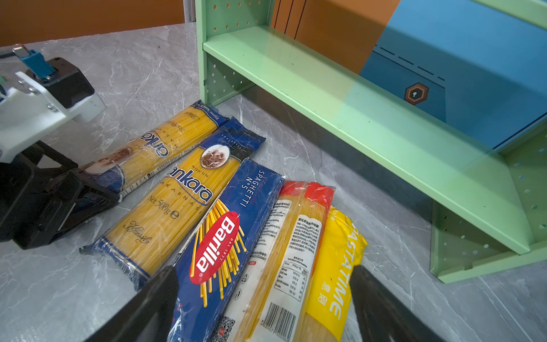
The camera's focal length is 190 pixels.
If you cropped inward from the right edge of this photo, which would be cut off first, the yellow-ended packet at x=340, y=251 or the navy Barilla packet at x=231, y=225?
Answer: the yellow-ended packet
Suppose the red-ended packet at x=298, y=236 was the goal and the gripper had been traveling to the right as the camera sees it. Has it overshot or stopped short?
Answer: stopped short
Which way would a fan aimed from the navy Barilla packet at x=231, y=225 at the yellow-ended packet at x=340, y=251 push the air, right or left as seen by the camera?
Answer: right
